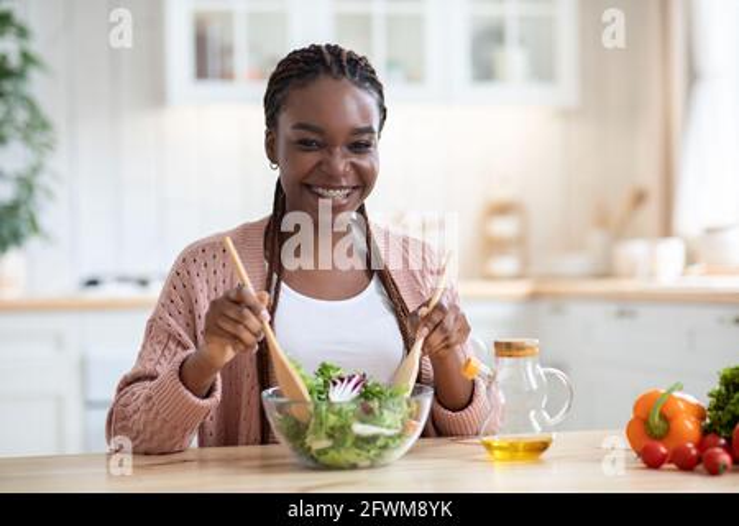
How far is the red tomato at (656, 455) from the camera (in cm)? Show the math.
Edges: (639, 455), (669, 455)
Physical size ~ 3.8 cm
Size in the image = 669 - 639 = 30 px
Focal length ~ 1600 px
Distance = focal length * physical size / size in the image = 1600 * 3.8 / 30 = 202.7 cm
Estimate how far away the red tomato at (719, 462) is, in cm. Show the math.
Edges: (702, 461), (732, 461)
Physical size ~ 3.8 cm
Size in the image = 732 - 702 = 30 px
Distance = focal length * physical size / size in the image = 1600 * 3.8 / 30 = 202.7 cm
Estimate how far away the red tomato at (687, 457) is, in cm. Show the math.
Edges: (670, 457), (700, 457)
Physical size ~ 3.8 cm
Size in the image = 700 - 670 = 30 px
Distance = focal length * physical size / size in the image = 1600 * 3.8 / 30 = 202.7 cm
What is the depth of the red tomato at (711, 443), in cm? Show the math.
Edges: (698, 446), (727, 442)
Physical size ~ 3.8 cm
Size in the image = sqrt((727 - 698)**2 + (446 - 442)**2) = 29 px
Distance = focal length * physical size / size in the image = 1600 * 3.8 / 29 = 209.7 cm
